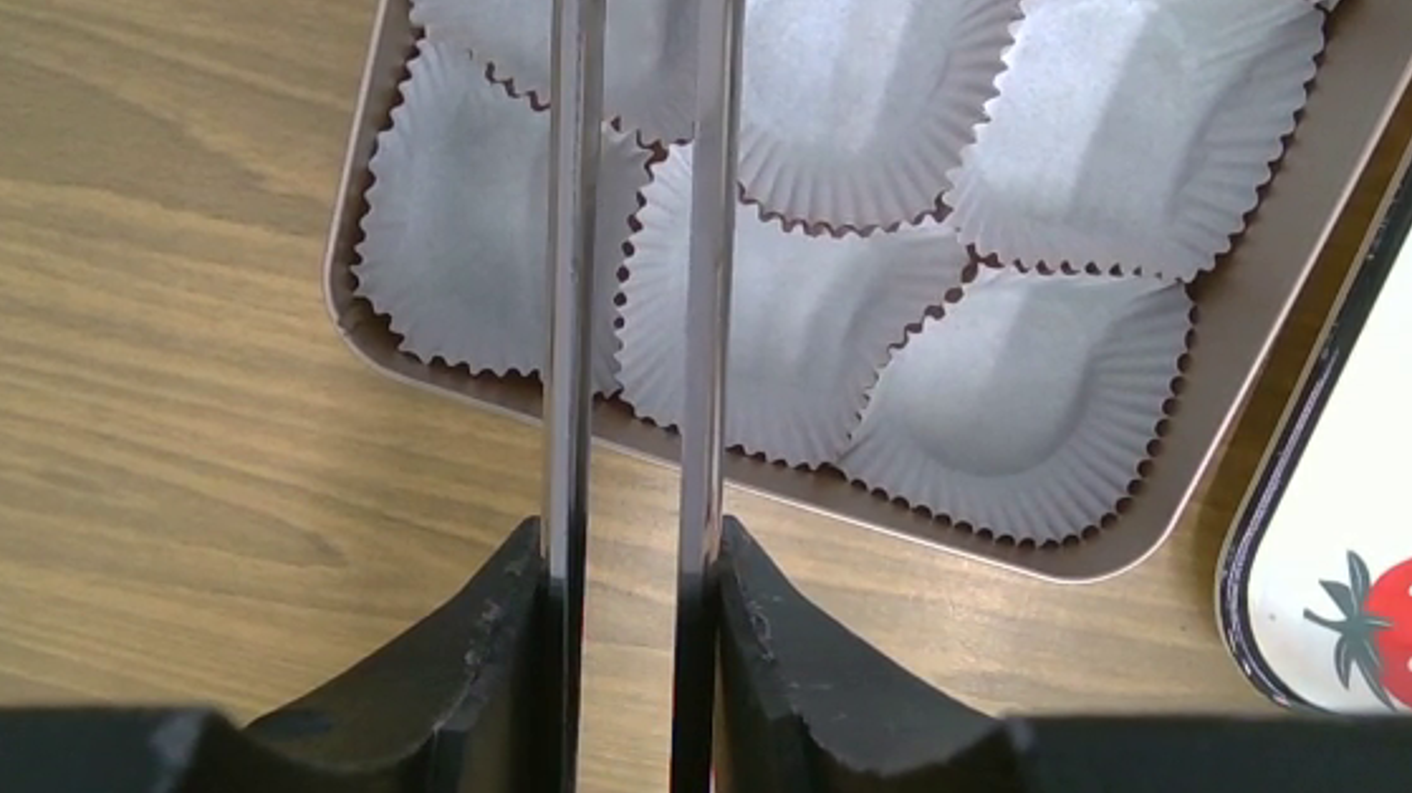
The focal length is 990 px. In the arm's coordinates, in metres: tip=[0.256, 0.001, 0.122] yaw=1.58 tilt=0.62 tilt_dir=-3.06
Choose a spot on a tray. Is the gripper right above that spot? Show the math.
Tray: pixel (1385, 23)
Where the gripper would land: (653, 403)
Error right in the image ~ 0.142 m
Error up in the image ~ 0.079 m
Image right, in the arm's axes = (cos(yaw), sin(yaw)) = (cos(1.58), sin(1.58)) = (-0.009, 1.000)
Image up, in the arm's axes = (-sin(yaw), cos(yaw)) = (-1.000, -0.009)
Move = error right * image right + error up * image up = 0.142 * (-0.009, 1.000) + 0.079 * (-1.000, -0.009) = (-0.080, 0.141) m
New position = tip + move = (0.256, 0.001) + (-0.080, 0.141) = (0.176, 0.142) m
Length of the move = sqrt((-0.080)**2 + 0.141**2) = 0.162 m
Lined up (within 0.02 m)? 0.162 >= 0.02, so no
